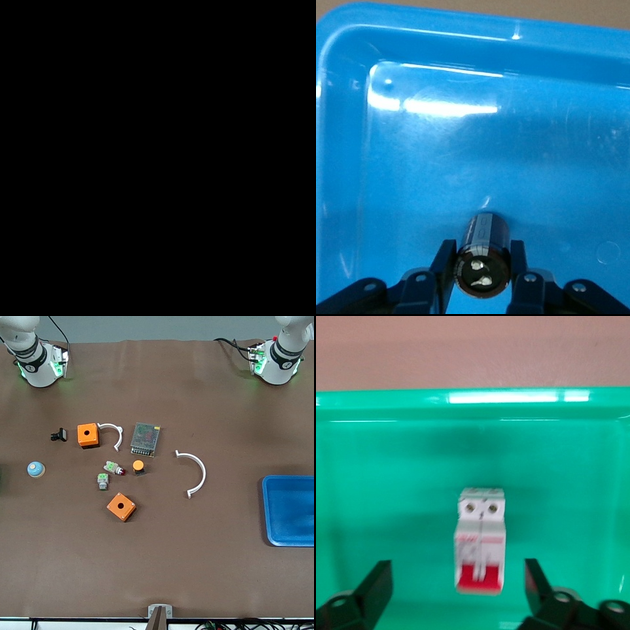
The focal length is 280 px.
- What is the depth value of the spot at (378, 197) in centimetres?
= 19.7
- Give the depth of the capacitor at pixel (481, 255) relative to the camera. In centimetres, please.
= 13.6
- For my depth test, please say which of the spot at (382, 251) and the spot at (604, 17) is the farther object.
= spot at (382, 251)
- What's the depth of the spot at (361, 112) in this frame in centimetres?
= 18.6
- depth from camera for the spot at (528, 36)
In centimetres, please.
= 14.2
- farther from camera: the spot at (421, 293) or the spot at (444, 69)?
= spot at (444, 69)
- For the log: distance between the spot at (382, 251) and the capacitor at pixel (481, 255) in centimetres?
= 9.7
